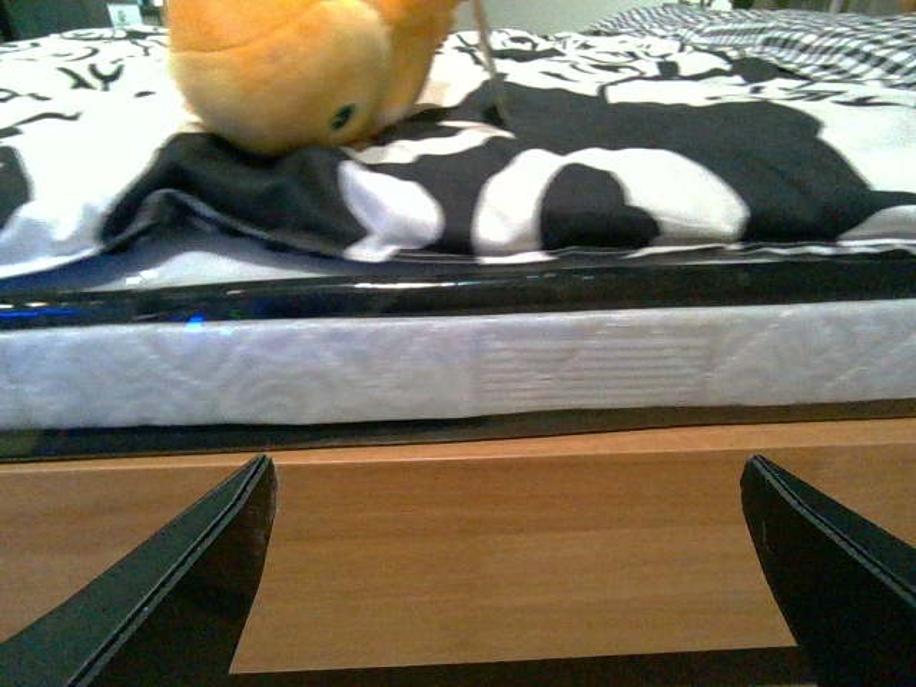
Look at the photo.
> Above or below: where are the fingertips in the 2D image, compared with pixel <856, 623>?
above
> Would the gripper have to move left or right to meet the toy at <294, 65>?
left
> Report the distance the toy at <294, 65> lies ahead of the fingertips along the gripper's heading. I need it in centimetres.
21.2 centimeters
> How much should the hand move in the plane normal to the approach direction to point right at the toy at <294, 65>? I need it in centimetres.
left by 8.3 centimeters, then up by 5.3 centimeters
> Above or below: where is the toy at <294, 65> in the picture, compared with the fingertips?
above
